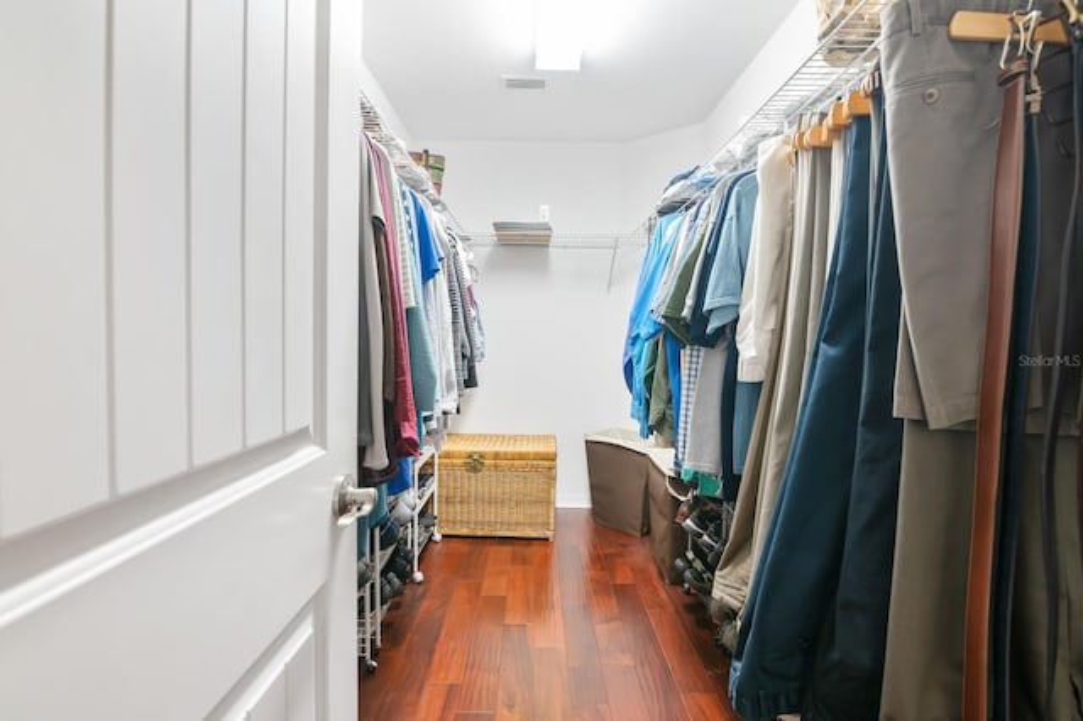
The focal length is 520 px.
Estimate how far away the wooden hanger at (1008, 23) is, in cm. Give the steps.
Edge pixels: (948, 25), (1067, 30)
True span ≈ 14.6 cm
Span in pixels = √((1067 - 948)² + (30 - 25)²) = 119 px
Depth = focal length · true span / span in pixels = 520 · 14.6 / 119 = 63.8 cm
